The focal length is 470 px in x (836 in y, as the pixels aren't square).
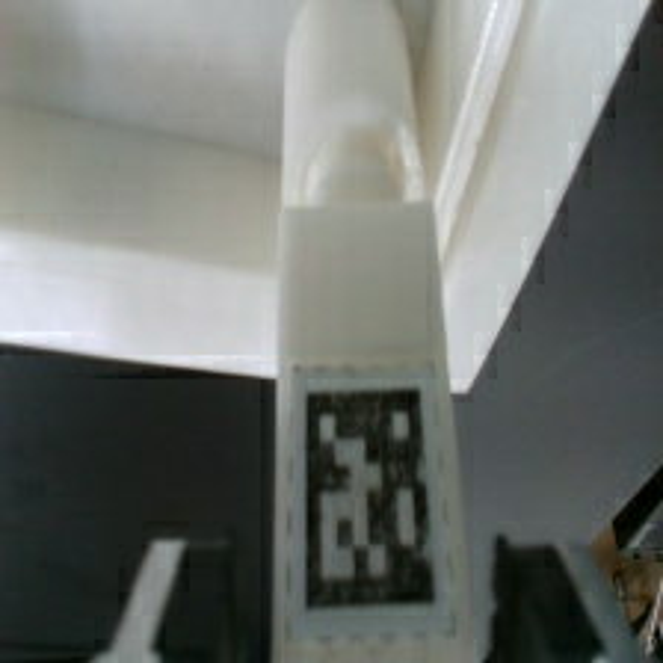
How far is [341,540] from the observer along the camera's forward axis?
0.241 feet

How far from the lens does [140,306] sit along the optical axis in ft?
0.40

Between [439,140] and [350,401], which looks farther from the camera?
[439,140]

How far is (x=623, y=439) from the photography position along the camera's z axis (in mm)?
229

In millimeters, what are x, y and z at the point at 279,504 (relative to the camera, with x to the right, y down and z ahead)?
(-9, 16, 75)

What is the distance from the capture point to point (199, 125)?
0.423 ft

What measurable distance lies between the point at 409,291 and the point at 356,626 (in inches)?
1.33

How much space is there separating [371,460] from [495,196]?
0.06m

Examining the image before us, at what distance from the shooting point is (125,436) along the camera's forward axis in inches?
8.20

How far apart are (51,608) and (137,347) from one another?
9.28 inches

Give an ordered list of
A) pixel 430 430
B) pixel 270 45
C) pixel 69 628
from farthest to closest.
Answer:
pixel 69 628, pixel 270 45, pixel 430 430

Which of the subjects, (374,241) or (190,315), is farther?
(190,315)

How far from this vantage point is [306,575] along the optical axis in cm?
7.2

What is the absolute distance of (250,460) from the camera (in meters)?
0.22

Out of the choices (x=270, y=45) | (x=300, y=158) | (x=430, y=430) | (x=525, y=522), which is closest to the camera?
(x=430, y=430)

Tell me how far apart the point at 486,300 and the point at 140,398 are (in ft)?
0.46

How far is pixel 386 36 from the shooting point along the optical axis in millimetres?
106

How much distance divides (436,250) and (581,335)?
0.421 ft

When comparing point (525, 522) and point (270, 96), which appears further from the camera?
point (525, 522)

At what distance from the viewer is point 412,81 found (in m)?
0.13

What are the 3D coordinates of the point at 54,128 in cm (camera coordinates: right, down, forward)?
(-7.3, -2.9, 12.2)

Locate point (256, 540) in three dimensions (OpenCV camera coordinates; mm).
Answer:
(-46, 68, 265)

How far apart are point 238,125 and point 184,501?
14.7 centimetres
